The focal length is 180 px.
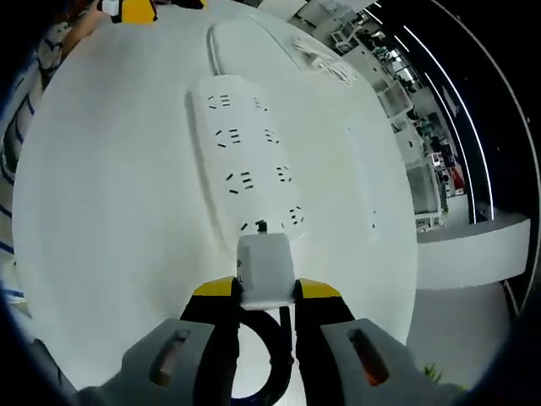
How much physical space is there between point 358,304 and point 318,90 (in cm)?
46.9

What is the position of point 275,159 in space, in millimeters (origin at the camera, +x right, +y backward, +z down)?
(7, -184, -45)

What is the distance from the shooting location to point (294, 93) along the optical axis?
0.281 metres

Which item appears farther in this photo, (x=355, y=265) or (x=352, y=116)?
(x=352, y=116)

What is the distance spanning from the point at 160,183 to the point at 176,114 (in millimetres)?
82

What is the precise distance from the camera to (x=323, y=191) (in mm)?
268

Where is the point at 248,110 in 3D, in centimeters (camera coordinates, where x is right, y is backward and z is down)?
(-2.3, -17.4, -9.9)

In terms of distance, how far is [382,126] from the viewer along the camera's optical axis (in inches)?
23.16

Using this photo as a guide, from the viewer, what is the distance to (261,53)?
259 millimetres

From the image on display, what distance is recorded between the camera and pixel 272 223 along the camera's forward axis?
165mm

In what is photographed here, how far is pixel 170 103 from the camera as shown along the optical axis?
0.158 meters

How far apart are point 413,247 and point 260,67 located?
909 mm

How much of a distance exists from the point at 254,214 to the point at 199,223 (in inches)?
2.14

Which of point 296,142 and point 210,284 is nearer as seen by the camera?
point 210,284

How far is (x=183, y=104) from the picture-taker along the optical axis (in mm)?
168

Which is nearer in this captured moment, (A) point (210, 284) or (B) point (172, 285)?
(A) point (210, 284)

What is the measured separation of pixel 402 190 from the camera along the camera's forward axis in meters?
0.583
